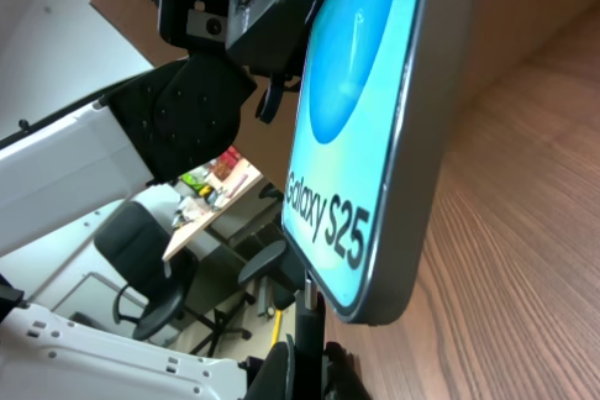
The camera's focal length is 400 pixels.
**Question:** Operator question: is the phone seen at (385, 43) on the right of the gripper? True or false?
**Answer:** True

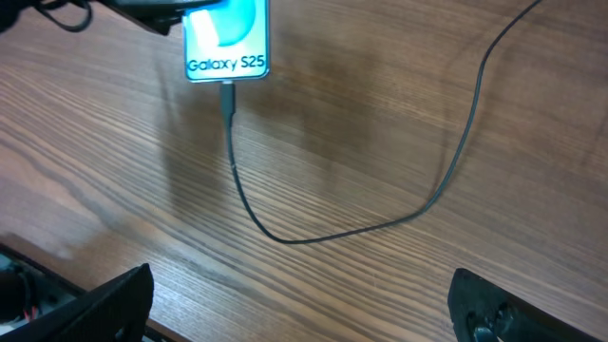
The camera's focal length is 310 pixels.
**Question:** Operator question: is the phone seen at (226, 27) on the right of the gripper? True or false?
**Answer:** False

